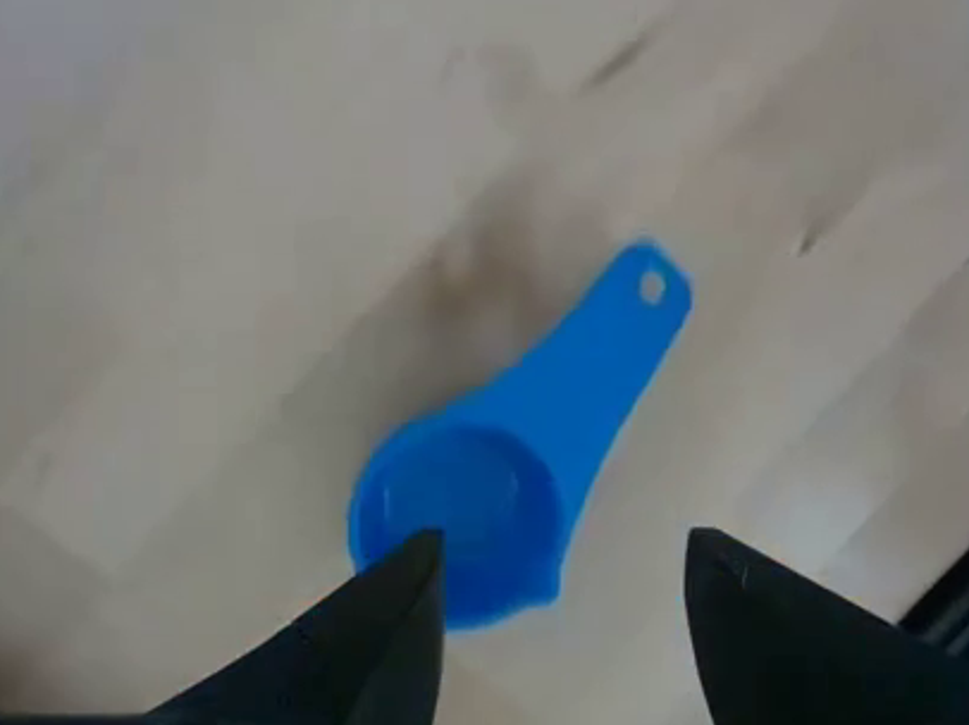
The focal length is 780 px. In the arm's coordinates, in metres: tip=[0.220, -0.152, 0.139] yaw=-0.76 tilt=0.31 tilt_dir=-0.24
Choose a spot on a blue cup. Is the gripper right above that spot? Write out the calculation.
Blue cup: at (485, 485)
Spot straight below the gripper: (424, 416)
Gap right in the picture ≈ 0.019 m
Gap up in the picture ≈ -0.021 m
Picture right, in the arm's axes = (cos(yaw), sin(yaw)) = (cos(-0.76), sin(-0.76)) = (0.725, -0.689)
Picture up, in the arm's axes = (-sin(yaw), cos(yaw)) = (0.689, 0.725)
Move = gap right × picture right + gap up × picture up = 0.019 × (0.725, -0.689) + (-0.021) × (0.689, 0.725) = (-0.001, -0.028) m
New position = tip + move = (0.220, -0.152) + (-0.001, -0.028) = (0.219, -0.180) m
Length of the move = √((-0.001)² + (-0.028)²) = 0.028 m
Lined up (within 0.02 m)? 0.028 ≥ 0.02, so no
